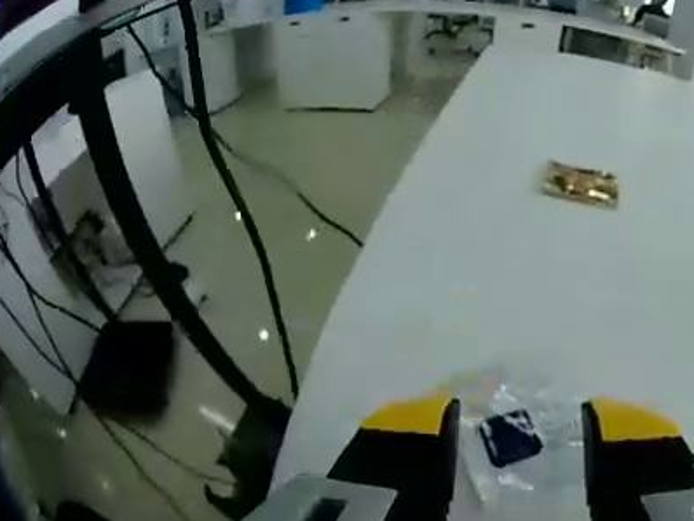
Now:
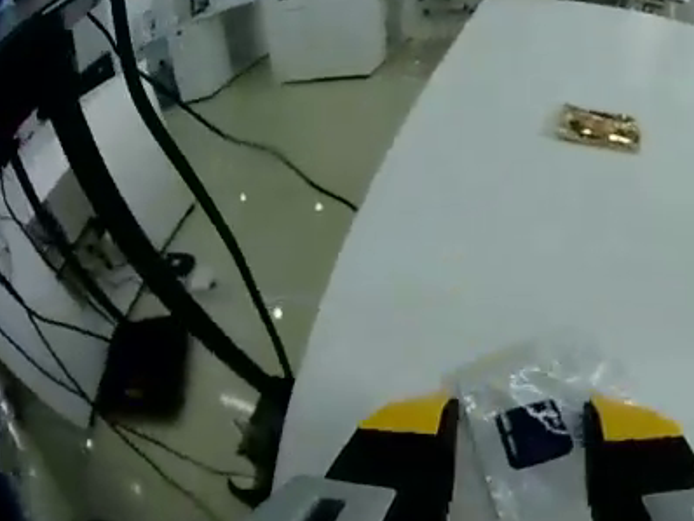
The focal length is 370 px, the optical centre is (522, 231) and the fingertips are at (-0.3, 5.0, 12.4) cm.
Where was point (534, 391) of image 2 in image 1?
[512, 401]
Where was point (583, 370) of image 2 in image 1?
[551, 388]
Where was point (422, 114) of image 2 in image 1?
[426, 159]
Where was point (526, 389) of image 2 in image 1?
[506, 399]
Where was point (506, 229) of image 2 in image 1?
[493, 270]
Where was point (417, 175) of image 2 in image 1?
[420, 215]
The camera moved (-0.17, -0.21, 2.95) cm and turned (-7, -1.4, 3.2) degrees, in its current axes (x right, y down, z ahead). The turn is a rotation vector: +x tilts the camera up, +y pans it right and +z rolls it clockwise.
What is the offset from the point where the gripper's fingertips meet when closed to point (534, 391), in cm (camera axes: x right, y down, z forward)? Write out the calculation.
In image 1: (512, 401)
Lens distortion: too large to triangulate
Depth: about 13.0 cm
Right of the camera: about 0.4 cm
Down from the camera: about 6.0 cm
From the fingertips = (right, down, depth) - fingertips = (0.4, 6.0, 13.0) - (-0.3, 5.0, 12.4) = (0.7, 1.0, 0.6) cm
Between the fingers? maybe
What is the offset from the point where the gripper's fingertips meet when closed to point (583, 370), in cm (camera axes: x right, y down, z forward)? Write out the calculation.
In image 1: (551, 388)
Lens distortion: too large to triangulate
Depth: about 13.7 cm
Right of the camera: about 2.4 cm
Down from the camera: about 5.5 cm
From the fingertips = (right, down, depth) - fingertips = (2.4, 5.5, 13.7) - (-0.3, 5.0, 12.4) = (2.7, 0.5, 1.3) cm
Between the fingers? maybe
